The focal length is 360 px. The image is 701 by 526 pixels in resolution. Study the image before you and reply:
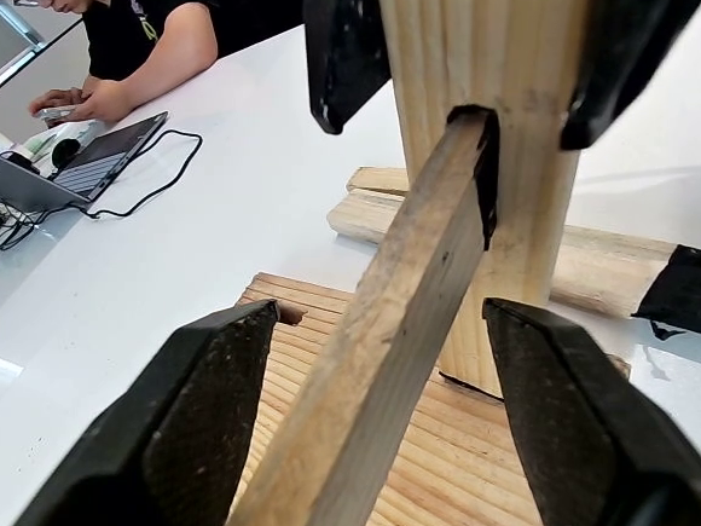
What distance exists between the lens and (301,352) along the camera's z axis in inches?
8.19

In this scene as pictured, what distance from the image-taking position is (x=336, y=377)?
0.207ft

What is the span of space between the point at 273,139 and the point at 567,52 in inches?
15.54

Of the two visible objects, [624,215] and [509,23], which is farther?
[624,215]

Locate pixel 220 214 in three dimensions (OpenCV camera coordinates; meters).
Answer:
(-0.131, -0.048, 0.384)

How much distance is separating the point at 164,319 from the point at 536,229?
0.31 m

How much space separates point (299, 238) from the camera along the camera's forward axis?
0.986 ft

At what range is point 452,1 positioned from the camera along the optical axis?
0.08 meters

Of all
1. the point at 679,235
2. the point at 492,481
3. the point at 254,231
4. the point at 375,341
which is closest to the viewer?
the point at 375,341

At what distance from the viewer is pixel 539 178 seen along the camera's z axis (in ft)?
0.29

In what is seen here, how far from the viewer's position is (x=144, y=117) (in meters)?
0.74

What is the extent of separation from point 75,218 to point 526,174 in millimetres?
674

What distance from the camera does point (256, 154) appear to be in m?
0.43

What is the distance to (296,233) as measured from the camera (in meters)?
0.31

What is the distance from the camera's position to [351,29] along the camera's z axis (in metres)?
0.09

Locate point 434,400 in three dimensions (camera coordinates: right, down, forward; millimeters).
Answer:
(36, 59, 153)

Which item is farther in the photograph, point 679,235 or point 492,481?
point 679,235

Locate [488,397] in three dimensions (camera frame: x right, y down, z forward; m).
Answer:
(0.057, 0.055, 0.145)

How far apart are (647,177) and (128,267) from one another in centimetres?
44.9

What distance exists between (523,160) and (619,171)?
0.511 ft

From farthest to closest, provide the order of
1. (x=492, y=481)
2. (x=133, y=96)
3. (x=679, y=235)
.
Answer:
1. (x=133, y=96)
2. (x=679, y=235)
3. (x=492, y=481)

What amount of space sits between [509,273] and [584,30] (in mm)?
63

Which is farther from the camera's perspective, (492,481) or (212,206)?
(212,206)
